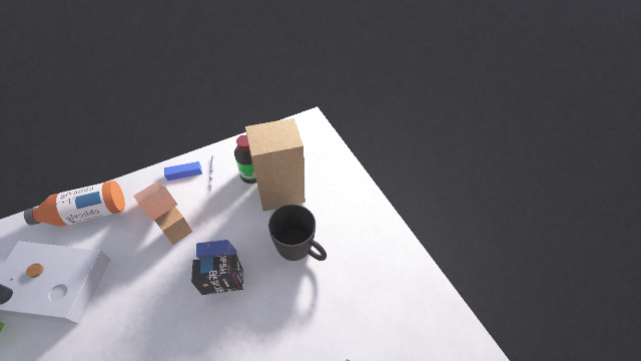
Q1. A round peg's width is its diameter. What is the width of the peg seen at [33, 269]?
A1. About 1in

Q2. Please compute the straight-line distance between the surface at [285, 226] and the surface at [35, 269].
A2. About 16in

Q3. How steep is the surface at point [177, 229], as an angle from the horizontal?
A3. About 90 deg

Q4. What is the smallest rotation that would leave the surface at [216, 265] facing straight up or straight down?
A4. About 0 deg

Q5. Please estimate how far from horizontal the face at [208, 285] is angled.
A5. About 90 deg

